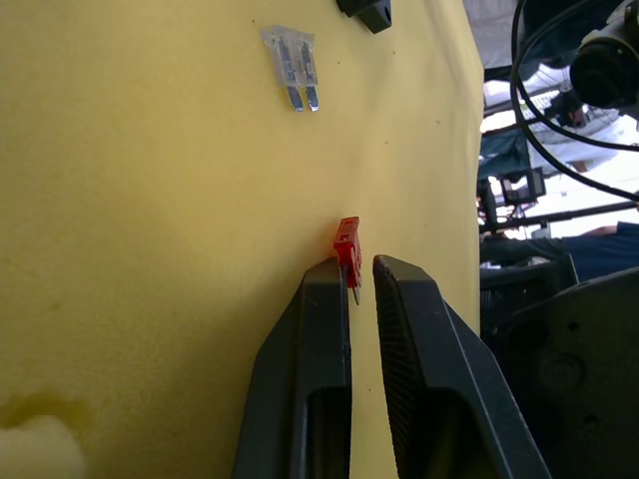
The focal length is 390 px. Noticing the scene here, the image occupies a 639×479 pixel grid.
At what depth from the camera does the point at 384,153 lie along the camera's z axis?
152mm

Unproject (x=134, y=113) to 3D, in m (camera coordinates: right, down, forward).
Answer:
(-0.032, -0.021, 0.066)

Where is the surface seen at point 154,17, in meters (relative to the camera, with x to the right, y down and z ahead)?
(-0.031, -0.042, 0.073)

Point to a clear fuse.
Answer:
(295, 67)

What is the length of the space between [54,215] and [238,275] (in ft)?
0.11

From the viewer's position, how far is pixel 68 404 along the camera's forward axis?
0.05m

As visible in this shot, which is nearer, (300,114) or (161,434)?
(161,434)

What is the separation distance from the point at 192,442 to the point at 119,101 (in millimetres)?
58

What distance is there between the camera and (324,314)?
0.07 meters

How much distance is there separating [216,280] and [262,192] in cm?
2.5

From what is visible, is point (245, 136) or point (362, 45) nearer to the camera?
point (245, 136)

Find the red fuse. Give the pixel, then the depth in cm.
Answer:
(347,244), 10.0 cm

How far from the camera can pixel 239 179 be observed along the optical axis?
0.08 meters

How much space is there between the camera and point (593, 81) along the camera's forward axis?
1.006 ft

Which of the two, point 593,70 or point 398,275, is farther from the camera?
point 593,70

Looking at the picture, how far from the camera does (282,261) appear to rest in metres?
0.09

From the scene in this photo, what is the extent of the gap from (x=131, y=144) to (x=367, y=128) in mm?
96

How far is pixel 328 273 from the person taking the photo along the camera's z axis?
0.294 feet

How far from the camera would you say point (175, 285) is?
67mm
